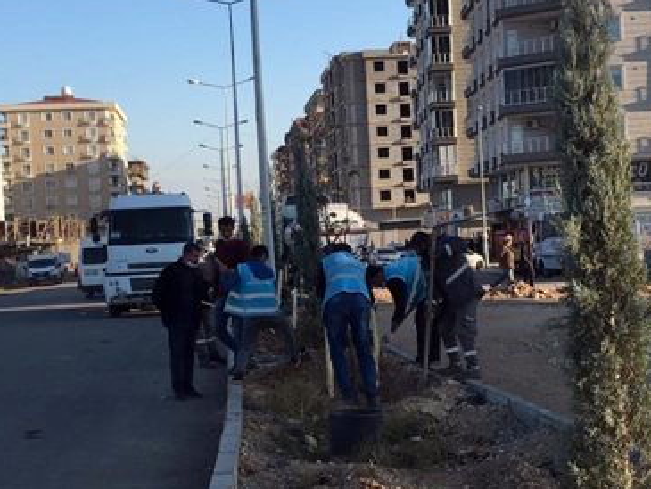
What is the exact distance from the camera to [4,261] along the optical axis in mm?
73923

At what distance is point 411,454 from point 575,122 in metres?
4.44

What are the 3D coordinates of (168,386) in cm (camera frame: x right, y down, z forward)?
(-186, 169, 1307)

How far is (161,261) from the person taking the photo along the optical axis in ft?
84.7

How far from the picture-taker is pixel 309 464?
7.59 metres

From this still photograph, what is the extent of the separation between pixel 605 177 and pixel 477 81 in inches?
2852

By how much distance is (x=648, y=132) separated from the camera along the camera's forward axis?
63438 mm

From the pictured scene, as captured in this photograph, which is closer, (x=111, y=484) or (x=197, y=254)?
(x=111, y=484)

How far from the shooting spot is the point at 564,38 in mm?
3737

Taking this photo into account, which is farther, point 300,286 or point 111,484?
point 300,286

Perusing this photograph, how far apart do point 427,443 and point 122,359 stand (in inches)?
368

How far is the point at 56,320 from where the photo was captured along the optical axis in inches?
1087

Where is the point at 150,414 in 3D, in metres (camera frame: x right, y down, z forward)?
(-1.72, 1.69, 10.86)

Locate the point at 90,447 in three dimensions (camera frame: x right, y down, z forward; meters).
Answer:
(-1.97, 1.70, 9.22)

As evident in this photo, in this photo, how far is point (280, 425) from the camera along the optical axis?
9548 mm

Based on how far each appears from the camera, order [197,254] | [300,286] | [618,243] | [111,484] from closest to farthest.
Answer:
[618,243], [111,484], [197,254], [300,286]

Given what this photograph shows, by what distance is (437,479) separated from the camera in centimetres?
685

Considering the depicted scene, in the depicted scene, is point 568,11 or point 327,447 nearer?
point 568,11

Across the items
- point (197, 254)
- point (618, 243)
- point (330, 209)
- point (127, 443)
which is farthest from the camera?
point (330, 209)

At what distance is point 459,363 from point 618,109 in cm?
833

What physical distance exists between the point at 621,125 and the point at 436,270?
8.34 meters

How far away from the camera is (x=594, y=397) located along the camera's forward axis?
377 cm

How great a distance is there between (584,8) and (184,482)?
500cm
